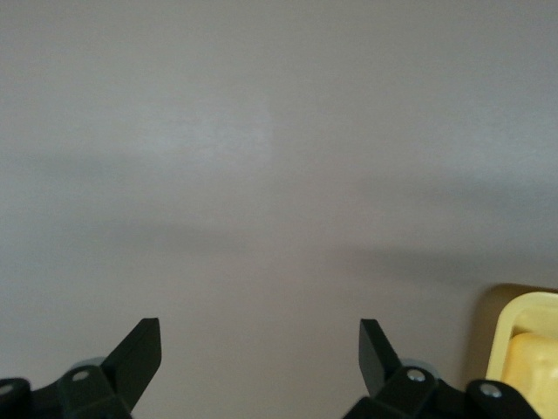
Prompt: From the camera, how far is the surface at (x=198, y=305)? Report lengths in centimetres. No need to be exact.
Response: 42

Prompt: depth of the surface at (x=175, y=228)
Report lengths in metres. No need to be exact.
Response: 0.41

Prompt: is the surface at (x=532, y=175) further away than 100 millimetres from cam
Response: yes

